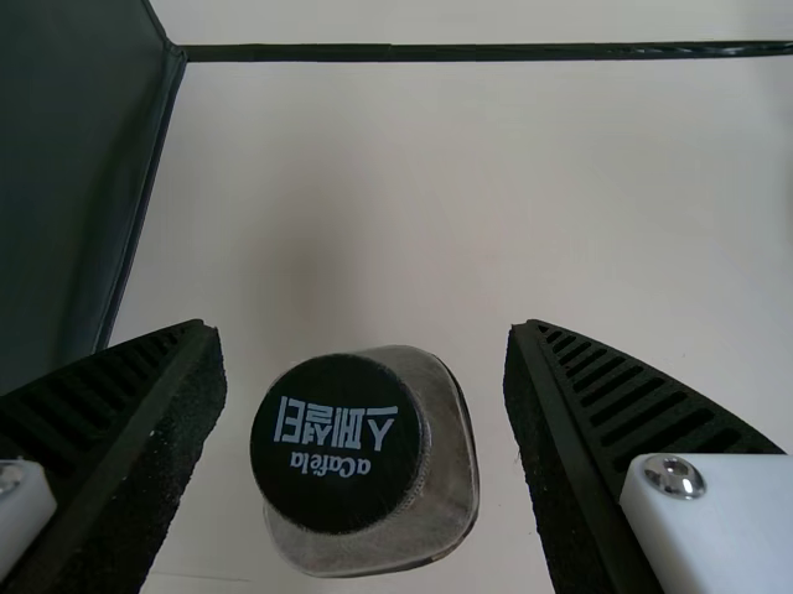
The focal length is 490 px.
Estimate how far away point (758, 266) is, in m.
0.279
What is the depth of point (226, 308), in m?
0.289
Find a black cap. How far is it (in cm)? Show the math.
Position in the image: (337, 426)
Edges: (336, 355), (336, 532)
Apparent size = 532 - 355 = 177 px
True size ~ 3.6 cm
Depth = focal length * true size / apparent size = 490 * 3.6 / 177 = 10.0 cm
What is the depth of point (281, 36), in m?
0.365
